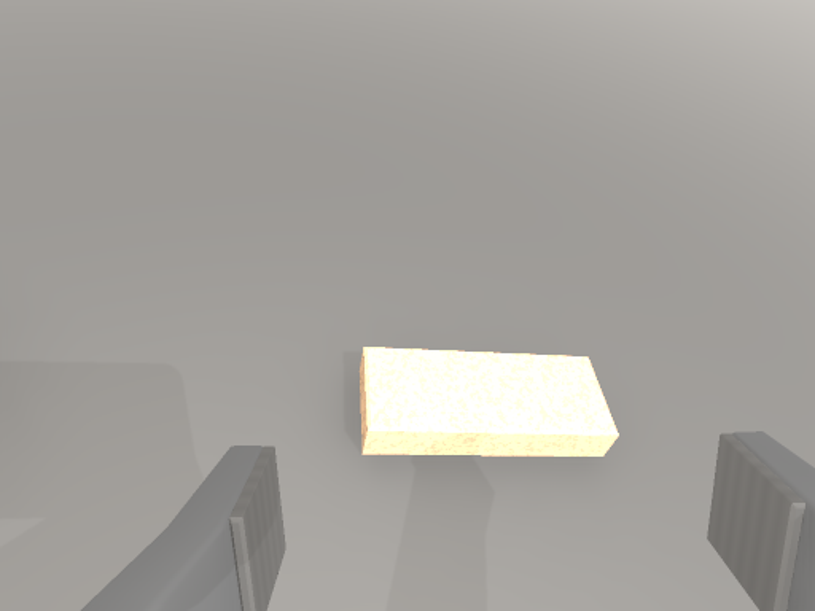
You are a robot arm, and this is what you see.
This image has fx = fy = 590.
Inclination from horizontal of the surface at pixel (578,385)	0 degrees
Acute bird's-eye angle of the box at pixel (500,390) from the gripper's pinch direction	5 degrees
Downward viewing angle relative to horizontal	44 degrees
